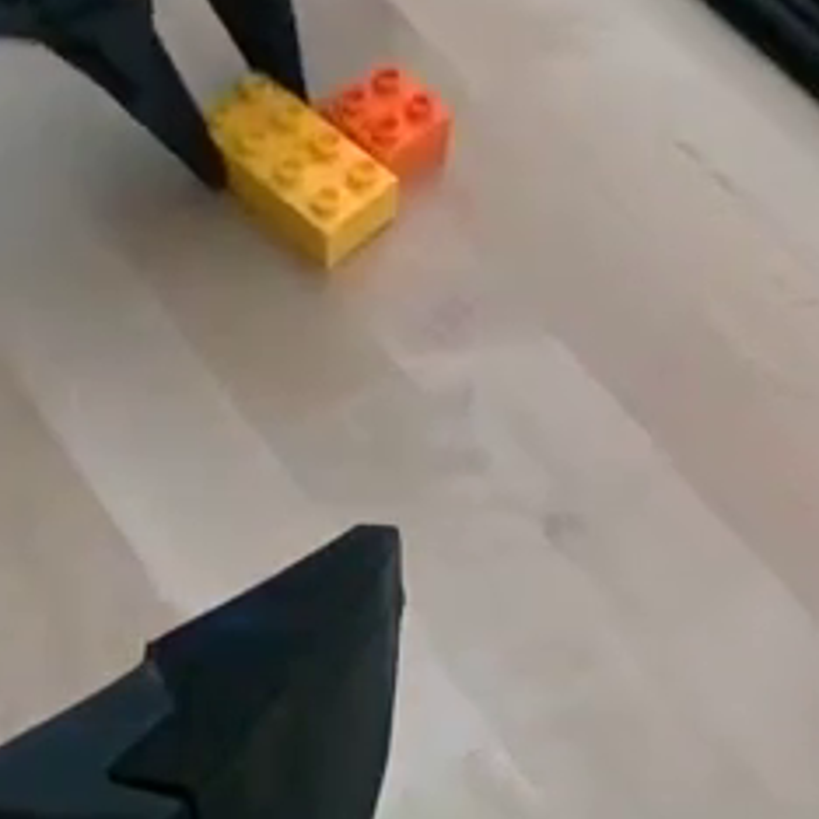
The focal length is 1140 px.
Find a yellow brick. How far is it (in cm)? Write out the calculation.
Pixel: (309, 183)
Edges: (213, 110), (374, 235)
Size in pixels = sqrt((374 - 213)**2 + (235 - 110)**2) = 204 px
Real size ~ 6.6 cm
Distance from the camera = focal length * real size / size in pixels = 1140 * 6.6 / 204 = 36.9 cm
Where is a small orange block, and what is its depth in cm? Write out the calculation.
Pixel: (386, 113)
Edges: (355, 85), (443, 159)
Size in pixels = sqrt((443 - 355)**2 + (159 - 85)**2) = 115 px
Real size ~ 3.8 cm
Distance from the camera = focal length * real size / size in pixels = 1140 * 3.8 / 115 = 37.7 cm
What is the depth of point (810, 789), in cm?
29.6
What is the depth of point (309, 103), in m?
0.398
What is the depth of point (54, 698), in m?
0.277
